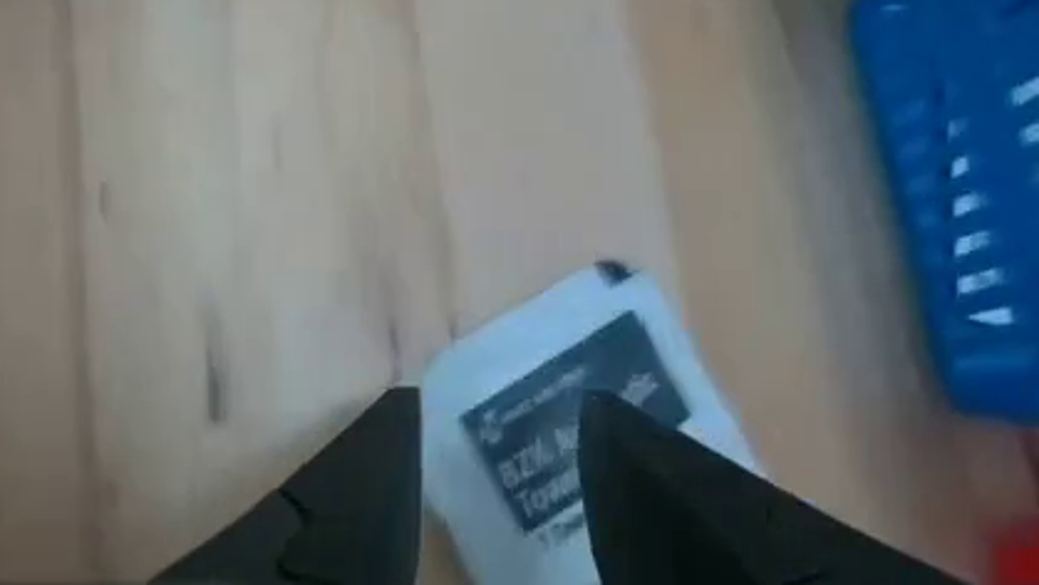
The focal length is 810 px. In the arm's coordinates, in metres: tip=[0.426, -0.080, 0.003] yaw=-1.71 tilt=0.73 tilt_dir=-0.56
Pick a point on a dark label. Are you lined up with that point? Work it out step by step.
Dark label: at (519, 427)
Going straight down, the gripper lands at: (471, 428)
Offset right in the image ≈ 0.008 m
Offset up in the image ≈ 0.001 m
Image right, in the arm's axes = (cos(yaw), sin(yaw)) = (cos(-1.71), sin(-1.71)) = (-0.139, -0.990)
Image up, in the arm's axes = (-sin(yaw), cos(yaw)) = (0.990, -0.139)
Move = offset right × image right + offset up × image up = 0.008 × (-0.139, -0.990) + 0.001 × (0.990, -0.139) = (0.000, -0.008) m
New position = tip + move = (0.426, -0.080) + (0.000, -0.008) = (0.426, -0.088) m
Length of the move = √(0.000² + (-0.008)²) = 0.008 m
Lined up (within 0.02 m)? 0.008 < 0.02, so yes
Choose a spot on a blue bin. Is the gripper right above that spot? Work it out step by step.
Blue bin: at (1037, 16)
Going straight down, the gripper lands at: (471, 428)
Offset right in the image ≈ 0.081 m
Offset up in the image ≈ 0.064 m
Image right, in the arm's axes = (cos(yaw), sin(yaw)) = (cos(-1.71), sin(-1.71)) = (-0.139, -0.990)
Image up, in the arm's axes = (-sin(yaw), cos(yaw)) = (0.990, -0.139)
Move = offset right × image right + offset up × image up = 0.081 × (-0.139, -0.990) + 0.064 × (0.990, -0.139) = (0.052, -0.089) m
New position = tip + move = (0.426, -0.080) + (0.052, -0.089) = (0.478, -0.169) m
Length of the move = √(0.052² + (-0.089)²) = 0.103 m
Lined up (within 0.02 m)? 0.103 ≥ 0.02, so no
